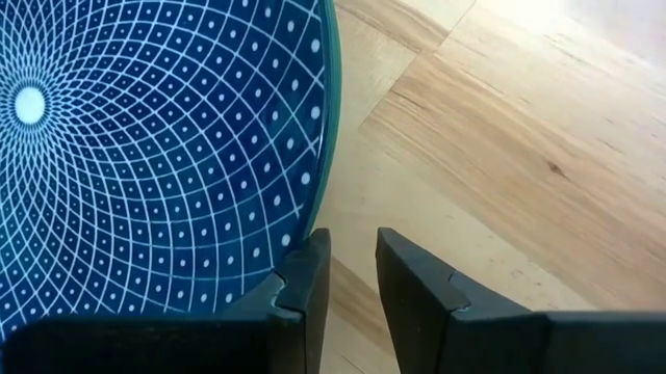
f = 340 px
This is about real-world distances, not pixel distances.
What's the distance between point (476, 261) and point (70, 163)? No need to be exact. Around 0.17 m, point to point.
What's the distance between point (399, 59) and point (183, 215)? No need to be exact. Around 0.11 m, point to point.
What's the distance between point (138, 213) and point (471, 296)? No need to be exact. Around 0.13 m, point to point.
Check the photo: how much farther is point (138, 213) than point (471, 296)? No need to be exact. Point (138, 213) is 0.07 m farther back.
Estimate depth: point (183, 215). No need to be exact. Around 0.13 m.
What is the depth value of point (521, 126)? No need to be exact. I'd estimate 0.13 m.
